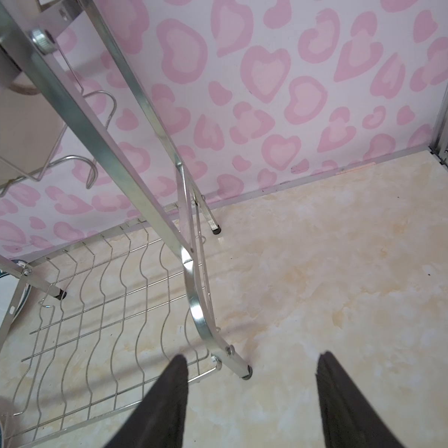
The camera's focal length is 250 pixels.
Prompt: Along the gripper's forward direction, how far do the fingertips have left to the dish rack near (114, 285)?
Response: 29.8 centimetres

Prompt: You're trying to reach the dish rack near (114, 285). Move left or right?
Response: left

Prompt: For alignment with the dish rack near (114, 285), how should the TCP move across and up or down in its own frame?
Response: 24.1 centimetres to the left, then 20.5 centimetres down

